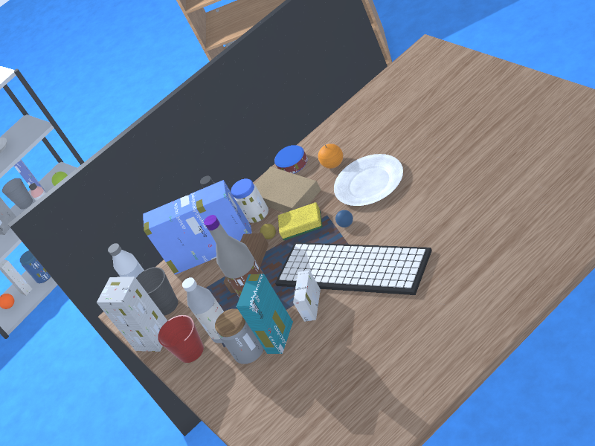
Which is the more faraway one, the box seen at <286, 189> or the point at <270, 160>? That's the point at <270, 160>.
Please tell me the depth of the cup seen at <158, 289> as seen from the camera. Close to 229 cm.
So how far away from us is the jar seen at <250, 200> in this picture? Close to 241 cm.
Of the point at <94, 157> and the point at <144, 304>, which one is farther from the camera? That would be the point at <94, 157>.
Determine whether the point at <161, 315> is positioned at a distance of less than 100 cm from the camera. No.
How far back from the lens is the point at <387, 260>? 218 cm from the camera.
how far is the point at <387, 260> from the cup seen at <158, 289> in real life My estimate is 55 cm.
Estimate the distance between the camera and the point at <478, 231>. Looks like 216 cm.
